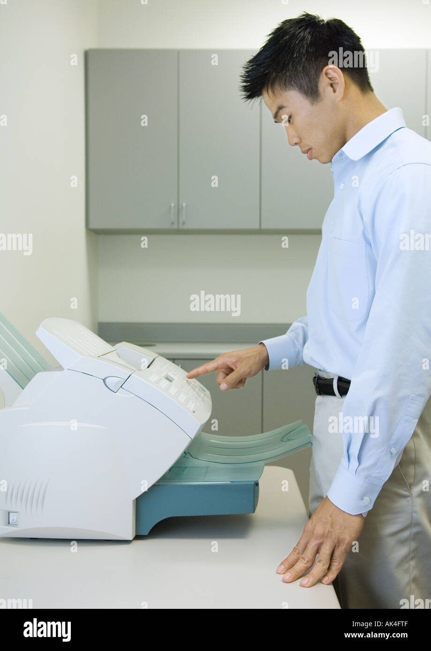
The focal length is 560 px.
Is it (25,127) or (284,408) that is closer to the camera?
(25,127)

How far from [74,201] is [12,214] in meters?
0.83

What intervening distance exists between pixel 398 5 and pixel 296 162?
1.06 m

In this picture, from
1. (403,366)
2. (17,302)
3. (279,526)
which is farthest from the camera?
(17,302)

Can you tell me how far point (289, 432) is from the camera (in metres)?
1.16

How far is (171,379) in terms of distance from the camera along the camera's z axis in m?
1.03

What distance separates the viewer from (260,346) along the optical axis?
1267 mm

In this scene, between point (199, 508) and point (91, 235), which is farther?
point (91, 235)

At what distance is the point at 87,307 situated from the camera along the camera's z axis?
9.41 feet

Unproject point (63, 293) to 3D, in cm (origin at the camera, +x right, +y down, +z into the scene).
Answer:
(-64, -13, 236)

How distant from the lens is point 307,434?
1.10 m

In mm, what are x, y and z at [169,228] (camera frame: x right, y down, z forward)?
(-231, -489, 2803)

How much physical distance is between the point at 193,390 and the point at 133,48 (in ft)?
7.55

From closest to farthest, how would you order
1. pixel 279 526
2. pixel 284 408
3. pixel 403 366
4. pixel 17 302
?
pixel 403 366
pixel 279 526
pixel 17 302
pixel 284 408

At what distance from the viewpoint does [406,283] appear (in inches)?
33.0

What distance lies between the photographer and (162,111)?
9.05ft

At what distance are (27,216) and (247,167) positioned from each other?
4.12ft

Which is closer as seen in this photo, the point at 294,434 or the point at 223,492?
the point at 223,492

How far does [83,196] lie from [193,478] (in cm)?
208

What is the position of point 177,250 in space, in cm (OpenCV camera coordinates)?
(-21, -42, 310)

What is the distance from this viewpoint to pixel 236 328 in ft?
10.0

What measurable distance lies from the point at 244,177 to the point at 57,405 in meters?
2.09

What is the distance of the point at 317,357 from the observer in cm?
105
